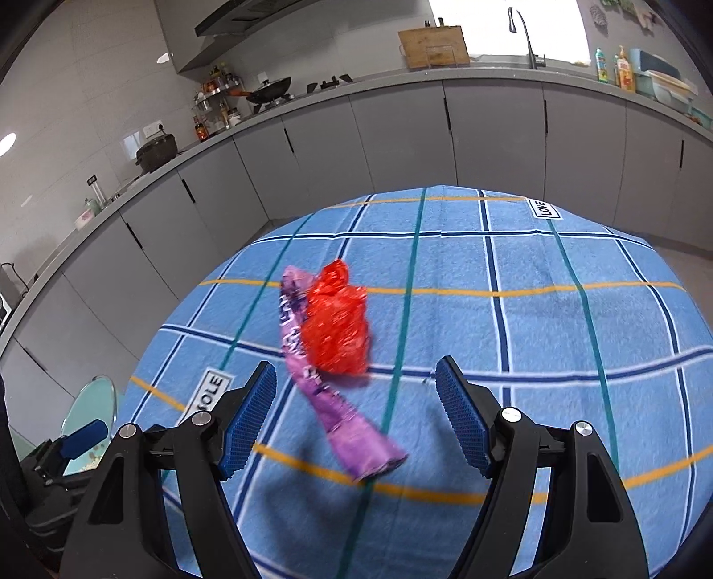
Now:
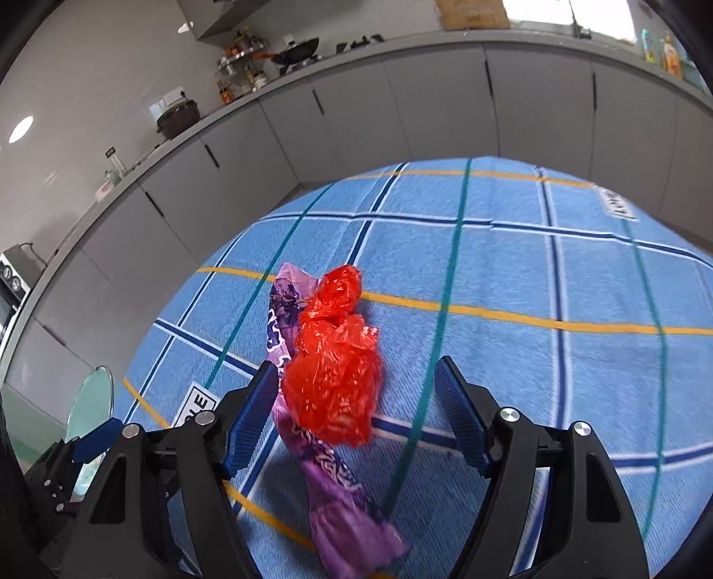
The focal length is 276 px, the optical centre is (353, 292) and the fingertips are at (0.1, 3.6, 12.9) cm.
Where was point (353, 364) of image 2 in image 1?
[353, 310]
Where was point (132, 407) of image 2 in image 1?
[144, 398]
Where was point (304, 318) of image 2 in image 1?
[311, 295]
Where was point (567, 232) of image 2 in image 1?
[501, 233]
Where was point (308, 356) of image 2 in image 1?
[318, 313]
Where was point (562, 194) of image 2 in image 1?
[497, 208]
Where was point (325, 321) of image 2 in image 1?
[327, 295]
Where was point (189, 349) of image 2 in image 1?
[201, 343]
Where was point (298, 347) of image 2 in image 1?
[308, 314]
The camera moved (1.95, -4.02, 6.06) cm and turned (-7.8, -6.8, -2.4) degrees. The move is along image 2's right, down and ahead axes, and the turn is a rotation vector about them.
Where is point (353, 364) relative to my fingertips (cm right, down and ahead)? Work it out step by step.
Same point in image 1: (353, 310)
Lens distortion: small
Corrected for the turn = (353, 310) rotated by (7.8, 6.8, 2.4) degrees = (386, 273)
Disparity in y = 273 − 364 = -91 px
Pixels from centre = 273 − 292 = -19 px
Depth = (focal length × move down − pixels from centre × move ahead) ÷ disparity = (276 × (-4.02) − (-19) × 6.06) ÷ (-91) = (-1109.52 − (-115.14)) ÷ (-91) = -994.38 ÷ (-91) = 10.9 cm
Right of the camera = (x − centre x) × depth ÷ focal length = (353 − 353) × 10.9 ÷ 276 = 0.0 cm
Down from the camera = (y − centre y) × depth ÷ focal length = (364 − 292) × 10.9 ÷ 276 = 2.8 cm
Offset = (right, down, depth) − fingertips = (0.0, 2.8, 10.9) − (0.1, 3.6, 12.9) = (-0.1, -0.8, -2.0) cm
Between the fingers? maybe
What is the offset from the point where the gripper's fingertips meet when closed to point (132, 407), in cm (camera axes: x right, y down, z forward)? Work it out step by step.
Same point in image 1: (144, 398)
Lens distortion: too large to triangulate
Depth by eye ≈ 18.3 cm
Right of the camera ≈ -21.1 cm
Down from the camera ≈ 11.0 cm
Offset = (right, down, depth) − fingertips = (-21.1, 11.0, 18.3) − (0.1, 3.6, 12.9) = (-21.2, 7.4, 5.4) cm
Between the fingers? no
